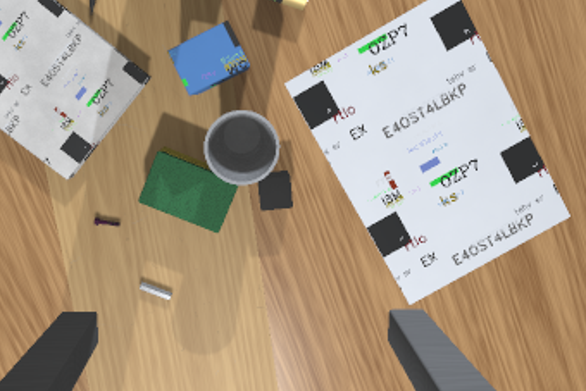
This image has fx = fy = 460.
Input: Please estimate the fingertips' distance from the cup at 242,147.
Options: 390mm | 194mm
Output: 390mm
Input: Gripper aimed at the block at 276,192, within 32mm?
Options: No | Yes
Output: No
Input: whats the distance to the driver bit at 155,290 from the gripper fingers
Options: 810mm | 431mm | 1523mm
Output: 431mm
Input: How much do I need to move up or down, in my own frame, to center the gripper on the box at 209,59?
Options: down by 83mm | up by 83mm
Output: up by 83mm
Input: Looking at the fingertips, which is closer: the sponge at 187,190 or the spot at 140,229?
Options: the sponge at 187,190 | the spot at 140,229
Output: the sponge at 187,190
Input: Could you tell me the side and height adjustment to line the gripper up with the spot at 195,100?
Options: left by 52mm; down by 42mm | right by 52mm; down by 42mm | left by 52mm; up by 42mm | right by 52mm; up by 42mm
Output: left by 52mm; up by 42mm
